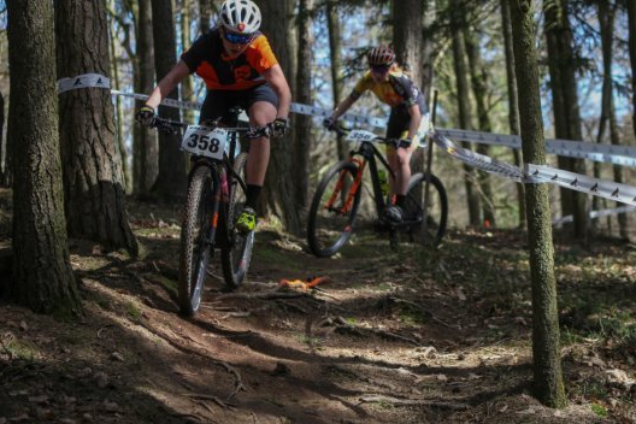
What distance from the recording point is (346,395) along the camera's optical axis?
521 cm

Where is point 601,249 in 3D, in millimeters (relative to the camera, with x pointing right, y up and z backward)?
(4698, -629, -12373)

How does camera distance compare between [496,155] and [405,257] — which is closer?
[405,257]

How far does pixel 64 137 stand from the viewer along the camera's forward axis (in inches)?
237

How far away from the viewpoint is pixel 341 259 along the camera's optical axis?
9.05 m

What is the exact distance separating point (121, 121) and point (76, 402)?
18247mm

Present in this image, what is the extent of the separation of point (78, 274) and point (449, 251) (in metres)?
5.62

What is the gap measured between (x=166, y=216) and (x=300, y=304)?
392 centimetres

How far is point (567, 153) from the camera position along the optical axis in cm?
923

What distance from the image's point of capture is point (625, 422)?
15.6ft

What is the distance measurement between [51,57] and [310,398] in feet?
8.94

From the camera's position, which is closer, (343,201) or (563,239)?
(343,201)

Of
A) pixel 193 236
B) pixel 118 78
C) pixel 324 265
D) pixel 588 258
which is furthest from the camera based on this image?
pixel 118 78

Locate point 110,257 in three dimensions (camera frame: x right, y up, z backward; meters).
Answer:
(-1.66, -0.36, -6.11)

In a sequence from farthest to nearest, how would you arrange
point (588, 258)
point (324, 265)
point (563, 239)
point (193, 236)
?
point (563, 239)
point (588, 258)
point (324, 265)
point (193, 236)

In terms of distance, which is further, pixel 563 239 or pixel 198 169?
pixel 563 239

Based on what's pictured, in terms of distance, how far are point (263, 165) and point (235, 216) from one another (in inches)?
19.9

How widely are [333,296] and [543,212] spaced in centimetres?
290

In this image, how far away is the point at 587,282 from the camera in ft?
27.3

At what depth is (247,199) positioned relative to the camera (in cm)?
660

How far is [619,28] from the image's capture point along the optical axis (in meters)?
21.2

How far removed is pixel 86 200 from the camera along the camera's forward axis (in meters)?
6.09

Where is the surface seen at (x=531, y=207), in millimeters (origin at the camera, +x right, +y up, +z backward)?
(1402, 27, -4910)
